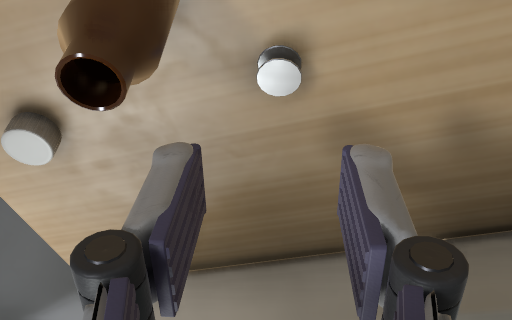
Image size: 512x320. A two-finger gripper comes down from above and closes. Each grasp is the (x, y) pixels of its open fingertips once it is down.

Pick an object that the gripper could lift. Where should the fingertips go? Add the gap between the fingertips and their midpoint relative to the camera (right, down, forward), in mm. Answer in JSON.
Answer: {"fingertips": [[235, 66], [324, 68]], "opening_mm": 41, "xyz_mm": [11, -43, 228]}

